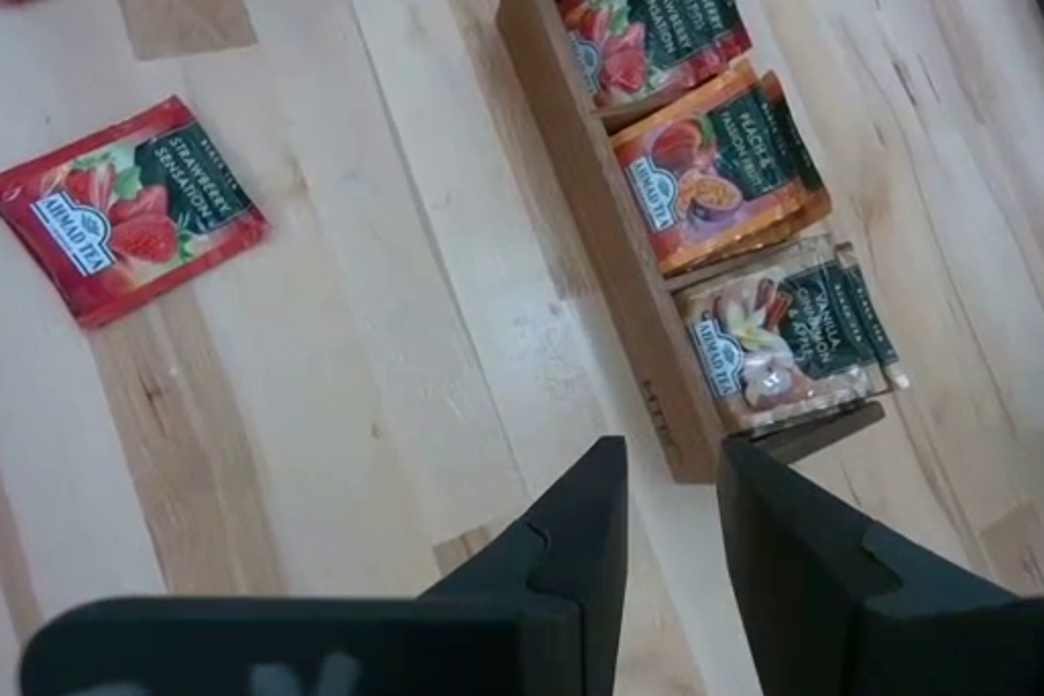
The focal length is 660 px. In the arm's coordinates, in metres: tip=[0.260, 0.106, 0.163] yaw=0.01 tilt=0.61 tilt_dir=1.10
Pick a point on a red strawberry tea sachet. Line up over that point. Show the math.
Red strawberry tea sachet: pixel (127, 208)
Spot straight below the gripper: (505, 460)
Offset right in the picture: about -0.147 m
Offset up in the picture: about 0.093 m
Picture right, in the arm's axes = (cos(yaw), sin(yaw)) = (cos(0.01), sin(0.01)) = (1.000, 0.010)
Picture up, in the arm's axes = (-sin(yaw), cos(yaw)) = (-0.010, 1.000)
Move = offset right * picture right + offset up * picture up = -0.147 * (1.000, 0.010) + 0.093 * (-0.010, 1.000) = (-0.148, 0.092) m
New position = tip + move = (0.260, 0.106) + (-0.148, 0.092) = (0.112, 0.198) m
Distance to move = sqrt((-0.148)^2 + 0.092^2) = 0.174 m
Lined up already (within 0.02 m)? 0.174 >= 0.02, so no
